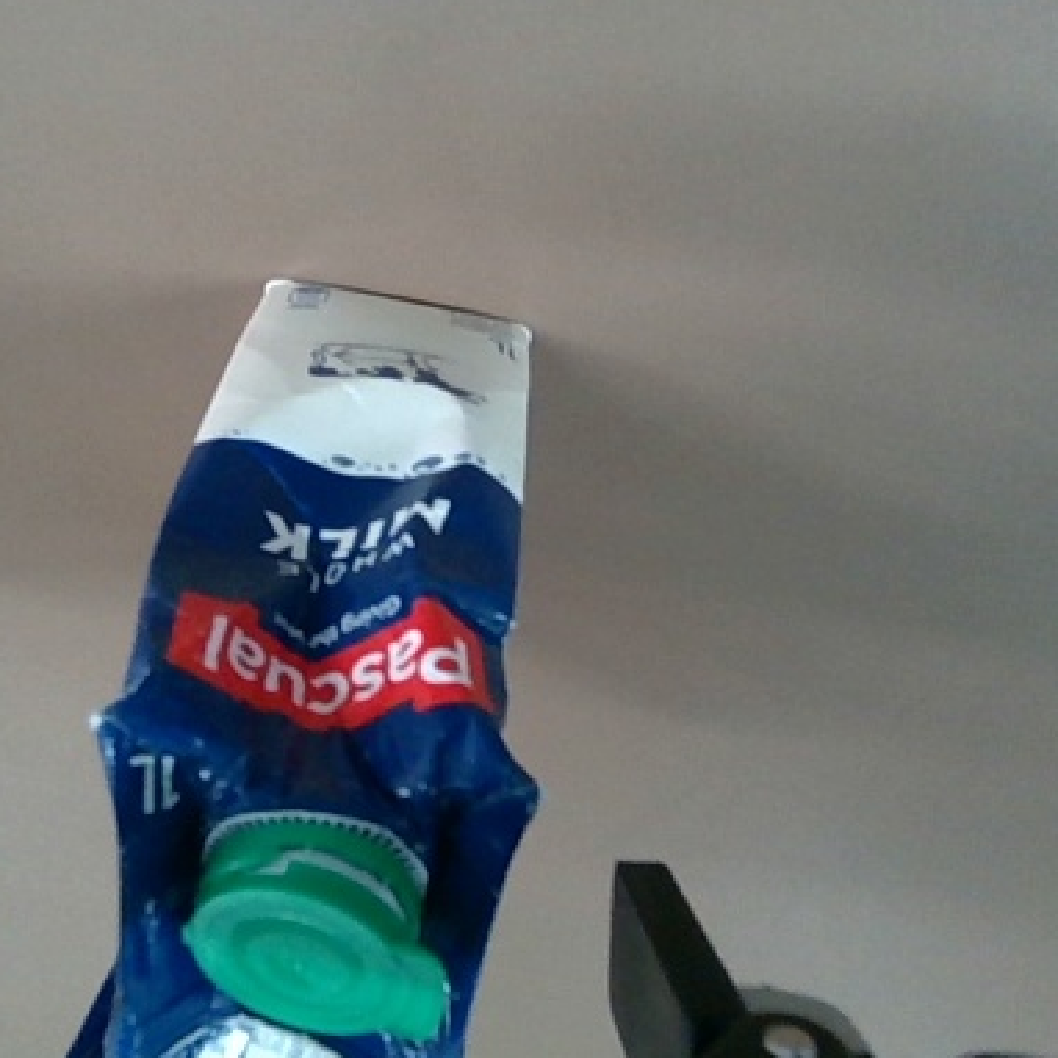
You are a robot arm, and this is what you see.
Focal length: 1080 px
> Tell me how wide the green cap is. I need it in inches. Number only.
1.2
